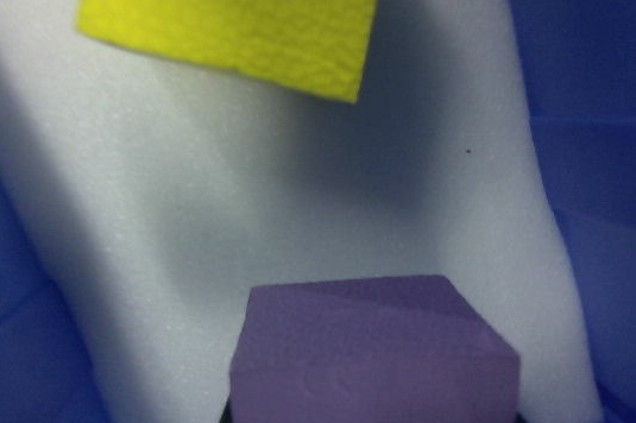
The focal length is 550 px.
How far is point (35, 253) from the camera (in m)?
0.184
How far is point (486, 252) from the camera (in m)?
0.198
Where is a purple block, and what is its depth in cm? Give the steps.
Pixel: (377, 383)
Edge pixels: (231, 381), (517, 381)
Span in the image = 517 - 231 = 286 px
Actual span ≈ 5.9 cm
Distance from the camera = focal length * actual span / span in the image = 550 * 5.9 / 286 = 11.3 cm
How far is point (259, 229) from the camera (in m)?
0.190
